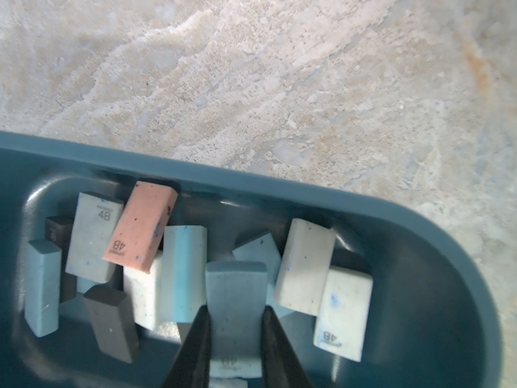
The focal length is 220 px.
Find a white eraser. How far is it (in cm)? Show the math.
Location: (345, 302)
Edge pixels: (336, 354), (350, 270)
Apparent size = √((350 − 336)² + (354 − 270)²) = 85 px
Actual size ≈ 4.6 cm
Distance from the camera = focal length × actual size / apparent size = 220 × 4.6 / 85 = 11.9 cm
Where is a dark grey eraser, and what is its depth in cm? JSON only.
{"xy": [108, 303], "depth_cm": 11.9}
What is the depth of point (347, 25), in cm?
12.5
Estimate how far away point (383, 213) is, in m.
0.067
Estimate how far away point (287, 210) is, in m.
0.127
